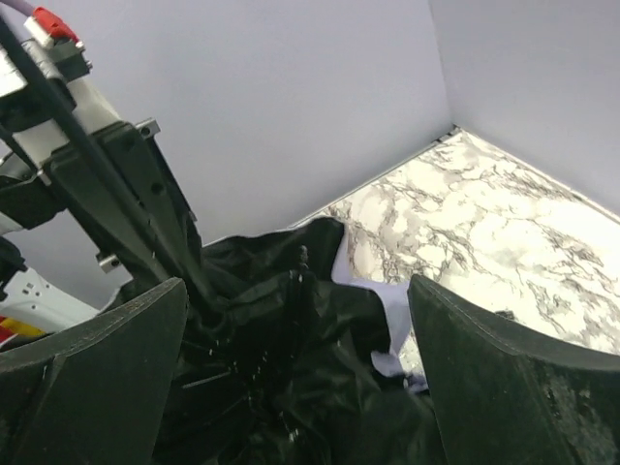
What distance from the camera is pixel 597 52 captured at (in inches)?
18.95

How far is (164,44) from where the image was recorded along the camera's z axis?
0.642 m

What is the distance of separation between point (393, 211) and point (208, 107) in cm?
42.2

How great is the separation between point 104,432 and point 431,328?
0.094 metres

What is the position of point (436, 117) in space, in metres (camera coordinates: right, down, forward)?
(0.297, -0.281, 0.910)

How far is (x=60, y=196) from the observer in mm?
241

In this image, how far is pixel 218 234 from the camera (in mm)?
897

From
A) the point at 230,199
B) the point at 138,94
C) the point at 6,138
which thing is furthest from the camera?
the point at 230,199

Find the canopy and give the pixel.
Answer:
(292,368)

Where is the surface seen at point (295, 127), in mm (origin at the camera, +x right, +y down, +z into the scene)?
(-35, -228, 808)

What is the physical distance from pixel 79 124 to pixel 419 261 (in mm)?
575

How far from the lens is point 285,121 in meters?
0.791

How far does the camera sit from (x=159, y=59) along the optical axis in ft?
2.143

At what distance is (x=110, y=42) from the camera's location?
615 millimetres

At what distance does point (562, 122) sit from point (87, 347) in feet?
2.342

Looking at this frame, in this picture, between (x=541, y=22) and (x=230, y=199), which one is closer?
(x=541, y=22)

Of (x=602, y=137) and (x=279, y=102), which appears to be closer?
(x=602, y=137)

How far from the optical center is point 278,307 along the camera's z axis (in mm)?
300
